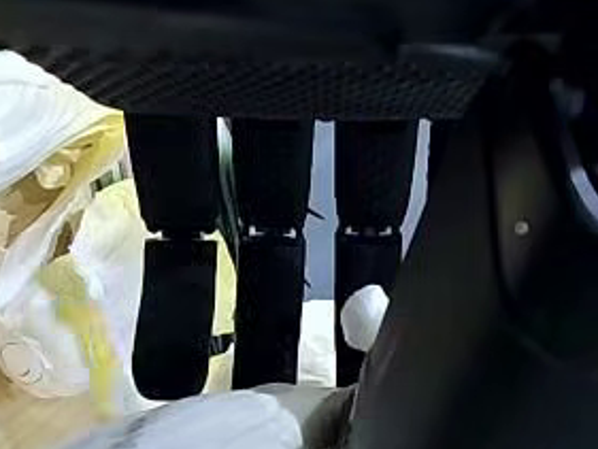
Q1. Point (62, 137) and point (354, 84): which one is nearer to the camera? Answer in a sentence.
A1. Weighing point (62, 137) against point (354, 84) for camera distance, the nearer is point (354, 84).

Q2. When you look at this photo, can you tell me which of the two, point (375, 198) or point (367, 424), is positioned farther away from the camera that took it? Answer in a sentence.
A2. Of point (375, 198) and point (367, 424), the one with the larger depth is point (375, 198).

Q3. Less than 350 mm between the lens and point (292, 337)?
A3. Yes

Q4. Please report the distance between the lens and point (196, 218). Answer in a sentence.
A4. From where the picture was taken, point (196, 218) is about 161 mm away.

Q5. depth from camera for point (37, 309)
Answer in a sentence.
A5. From the lens, point (37, 309) is about 364 mm away.

